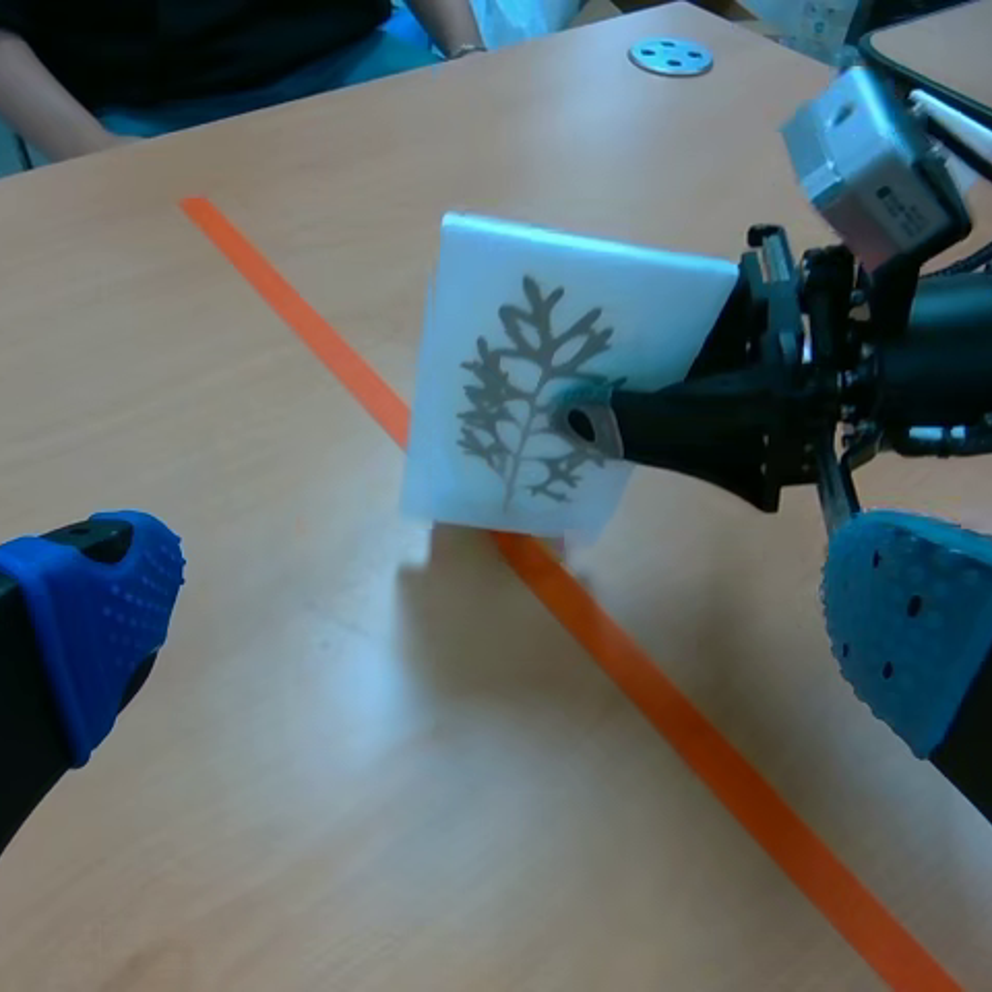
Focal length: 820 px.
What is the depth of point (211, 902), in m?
0.280
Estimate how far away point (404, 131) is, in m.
0.633
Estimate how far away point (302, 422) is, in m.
0.428
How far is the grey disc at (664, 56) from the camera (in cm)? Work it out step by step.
Real size ~ 7.6 cm
Edges: (631, 56), (711, 56)
Size in pixels = 711 - 631 = 80 px
Distance = focal length * real size / size in pixels = 820 * 7.6 / 80 = 77.9 cm
